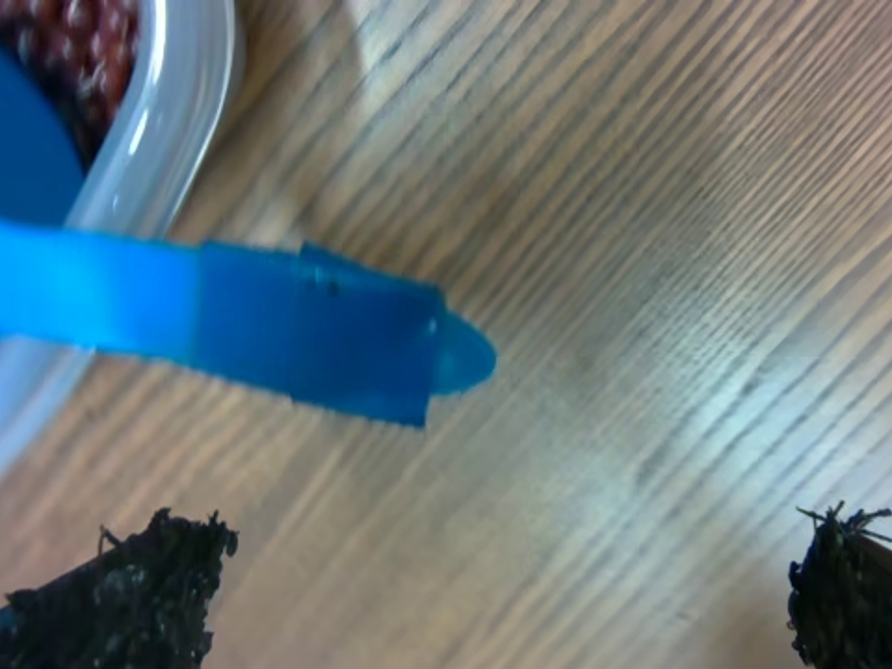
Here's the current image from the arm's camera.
gap between jaw tips and the bowl at <183, 82>? Answer in metres. Reply in plain English. It's 0.091 metres.
Before approaching the scoop at <331, 333>, how far must I move horizontally and vertically to be lined up? Answer in metres. Reply in plain English. The offset is 0.029 metres left and 0.031 metres up.
Tool tip moves 0.03 metres along its heading. Still short of the scoop at <331, 333> afterwards? True or false? False
